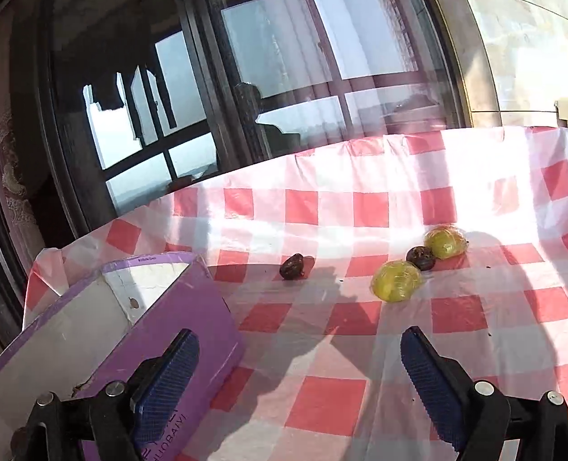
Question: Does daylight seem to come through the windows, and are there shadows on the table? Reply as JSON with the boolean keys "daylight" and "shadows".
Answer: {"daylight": true, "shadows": true}

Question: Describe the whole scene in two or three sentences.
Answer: A table is covered with a checked cloth, and a few small round items, some dark and some yellow-green, are scattered on it. An open box with purple outer sides stands at the left, and dark gripper fingers reach in from the bottom of the view. Behind the table are large windows with dark frames.

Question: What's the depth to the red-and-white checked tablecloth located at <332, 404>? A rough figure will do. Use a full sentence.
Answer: The depth of the red-and-white checked tablecloth located at <332, 404> is 8in.

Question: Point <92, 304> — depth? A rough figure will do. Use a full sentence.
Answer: The range from the camera to point <92, 304> is 13in.

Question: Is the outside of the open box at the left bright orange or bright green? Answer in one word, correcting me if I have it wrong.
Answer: Purple

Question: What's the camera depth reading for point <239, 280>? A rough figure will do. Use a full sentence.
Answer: Point <239, 280> has a depth from the camera of 18in.

